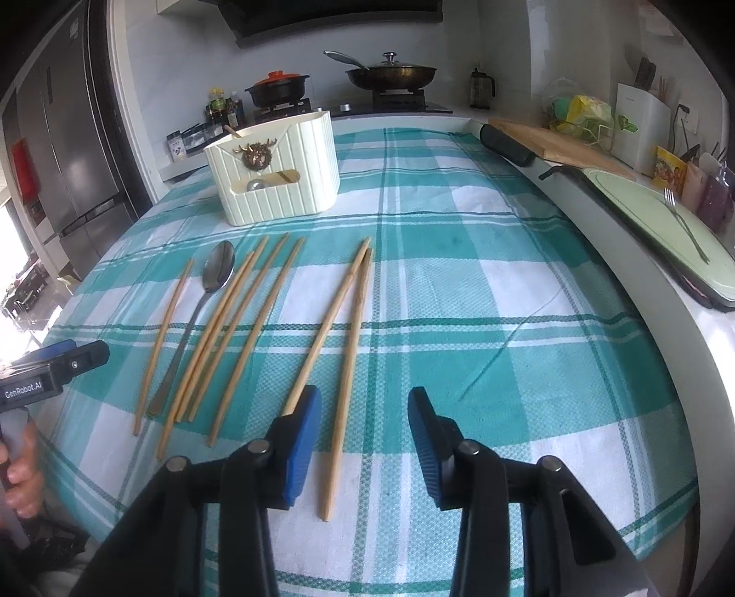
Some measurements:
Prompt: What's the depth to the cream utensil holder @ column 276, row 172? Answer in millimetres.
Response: Approx. 303 mm

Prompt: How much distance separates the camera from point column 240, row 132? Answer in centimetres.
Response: Approx. 34.6 cm

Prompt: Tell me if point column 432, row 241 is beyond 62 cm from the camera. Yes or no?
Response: No

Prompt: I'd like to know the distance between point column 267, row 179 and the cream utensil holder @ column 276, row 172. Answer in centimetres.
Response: Approx. 1.6 cm

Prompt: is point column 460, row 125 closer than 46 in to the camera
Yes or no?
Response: Yes

